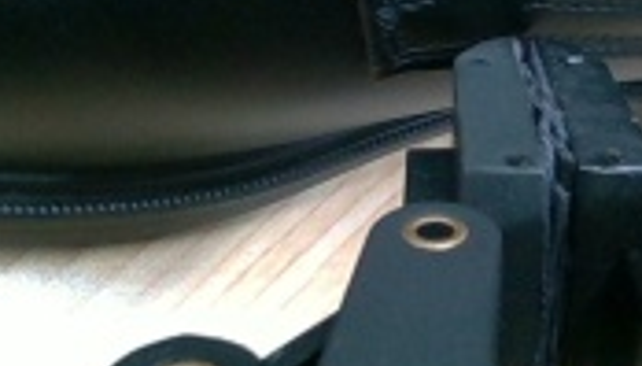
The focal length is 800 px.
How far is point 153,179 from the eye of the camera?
5.51 inches

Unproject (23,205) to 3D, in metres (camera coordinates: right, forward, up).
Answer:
(-0.046, 0.135, -0.003)

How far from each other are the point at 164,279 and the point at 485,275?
0.276ft

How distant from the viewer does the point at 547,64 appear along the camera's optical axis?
102 millimetres

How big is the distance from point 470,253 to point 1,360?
0.290 ft

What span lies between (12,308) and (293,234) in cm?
4.6

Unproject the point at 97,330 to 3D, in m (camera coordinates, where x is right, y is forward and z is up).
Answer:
(-0.035, 0.136, -0.023)

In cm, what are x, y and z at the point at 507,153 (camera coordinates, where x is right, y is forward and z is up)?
(1.9, 8.1, 0.3)

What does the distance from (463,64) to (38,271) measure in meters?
0.077

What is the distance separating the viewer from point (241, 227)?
148 millimetres

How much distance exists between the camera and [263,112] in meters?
0.136

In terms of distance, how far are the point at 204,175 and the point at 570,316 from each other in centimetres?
7.6

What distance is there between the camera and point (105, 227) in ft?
0.464

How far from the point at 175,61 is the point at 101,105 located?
0.013m

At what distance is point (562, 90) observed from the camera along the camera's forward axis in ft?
0.308

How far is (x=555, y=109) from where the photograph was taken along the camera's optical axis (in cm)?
9.0

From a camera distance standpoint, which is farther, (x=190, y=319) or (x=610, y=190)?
(x=190, y=319)

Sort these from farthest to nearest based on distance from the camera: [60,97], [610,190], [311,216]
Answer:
1. [311,216]
2. [60,97]
3. [610,190]

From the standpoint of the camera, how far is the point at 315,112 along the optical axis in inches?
5.45

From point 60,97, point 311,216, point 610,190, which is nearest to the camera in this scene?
point 610,190

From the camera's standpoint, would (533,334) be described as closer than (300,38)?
Yes

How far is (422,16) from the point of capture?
117mm
